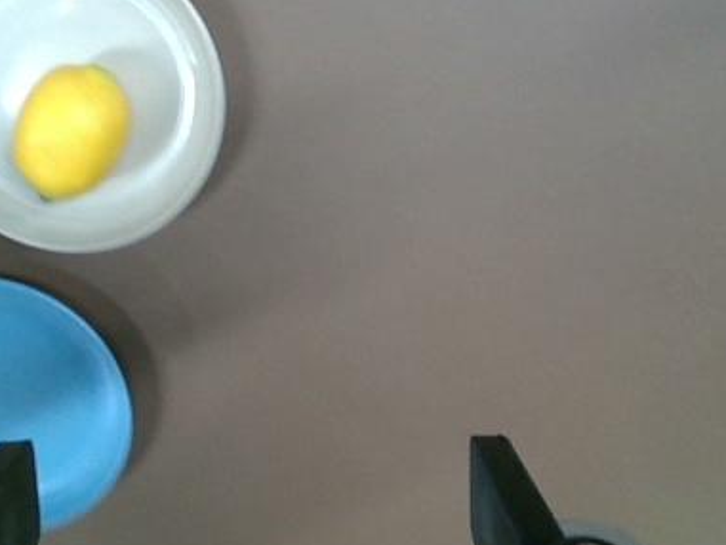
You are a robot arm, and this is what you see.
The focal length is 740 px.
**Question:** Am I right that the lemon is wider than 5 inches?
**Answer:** nope

